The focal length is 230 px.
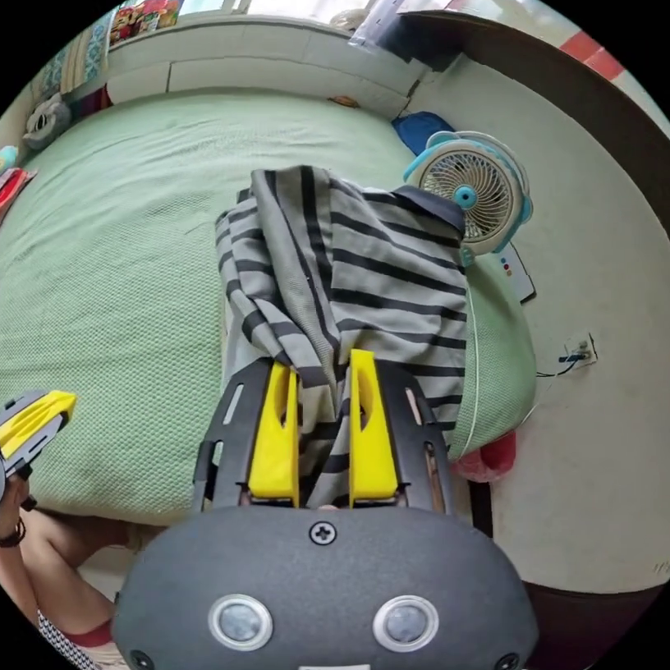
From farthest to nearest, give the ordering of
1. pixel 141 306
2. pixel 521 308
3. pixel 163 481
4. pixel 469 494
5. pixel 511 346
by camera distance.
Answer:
pixel 469 494 → pixel 521 308 → pixel 511 346 → pixel 141 306 → pixel 163 481

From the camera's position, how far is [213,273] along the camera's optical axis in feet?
1.155

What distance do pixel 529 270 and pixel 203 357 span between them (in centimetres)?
102.5

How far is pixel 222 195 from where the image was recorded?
0.418 metres

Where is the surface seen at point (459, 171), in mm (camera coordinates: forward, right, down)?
(407, 280, -378)

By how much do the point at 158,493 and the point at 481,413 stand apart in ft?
2.042

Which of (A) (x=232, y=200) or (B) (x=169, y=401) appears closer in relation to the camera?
(B) (x=169, y=401)

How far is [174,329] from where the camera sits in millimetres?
302

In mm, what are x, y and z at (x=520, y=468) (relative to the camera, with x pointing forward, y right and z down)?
(720, 848, 575)

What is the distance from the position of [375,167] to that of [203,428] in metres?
0.848

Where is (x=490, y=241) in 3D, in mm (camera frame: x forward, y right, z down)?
(457, 370, -231)

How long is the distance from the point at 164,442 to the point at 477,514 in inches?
58.88

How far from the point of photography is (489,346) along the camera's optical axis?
0.503m

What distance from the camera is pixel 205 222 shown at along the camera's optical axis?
15.08 inches

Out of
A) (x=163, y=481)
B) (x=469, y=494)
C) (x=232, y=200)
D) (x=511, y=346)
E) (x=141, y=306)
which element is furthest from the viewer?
(x=469, y=494)

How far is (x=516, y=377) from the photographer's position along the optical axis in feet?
1.701

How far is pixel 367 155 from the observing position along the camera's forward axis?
26.56 inches

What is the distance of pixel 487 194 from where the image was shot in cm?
40.1

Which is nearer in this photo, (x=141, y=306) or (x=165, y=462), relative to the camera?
(x=165, y=462)

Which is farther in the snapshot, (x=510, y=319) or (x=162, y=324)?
(x=510, y=319)

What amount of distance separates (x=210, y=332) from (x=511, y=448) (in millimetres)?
1107

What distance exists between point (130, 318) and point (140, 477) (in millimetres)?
243

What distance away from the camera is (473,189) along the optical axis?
411mm
